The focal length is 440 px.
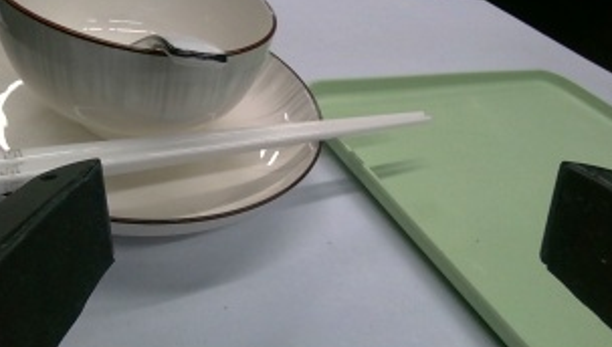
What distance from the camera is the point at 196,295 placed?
168mm

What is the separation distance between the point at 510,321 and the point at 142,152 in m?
0.168

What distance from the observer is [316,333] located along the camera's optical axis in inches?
6.81

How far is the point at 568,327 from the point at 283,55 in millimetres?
254

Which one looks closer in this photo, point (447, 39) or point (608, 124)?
point (608, 124)

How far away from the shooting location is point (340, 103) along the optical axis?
312 millimetres

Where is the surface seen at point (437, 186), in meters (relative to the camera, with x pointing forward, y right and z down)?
(0.274, 0.080, 0.008)

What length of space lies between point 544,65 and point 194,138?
0.524m

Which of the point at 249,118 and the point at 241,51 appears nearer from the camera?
the point at 241,51

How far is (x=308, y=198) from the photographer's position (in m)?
0.231

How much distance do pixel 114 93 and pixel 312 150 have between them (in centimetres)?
9.5

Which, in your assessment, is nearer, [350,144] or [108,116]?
[108,116]

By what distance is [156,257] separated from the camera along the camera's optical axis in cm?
17.5

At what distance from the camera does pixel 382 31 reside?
0.466m

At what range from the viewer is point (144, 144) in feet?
0.543

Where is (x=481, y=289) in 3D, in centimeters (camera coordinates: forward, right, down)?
(22.1, 8.6, 5.7)

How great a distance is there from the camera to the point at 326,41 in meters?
0.395
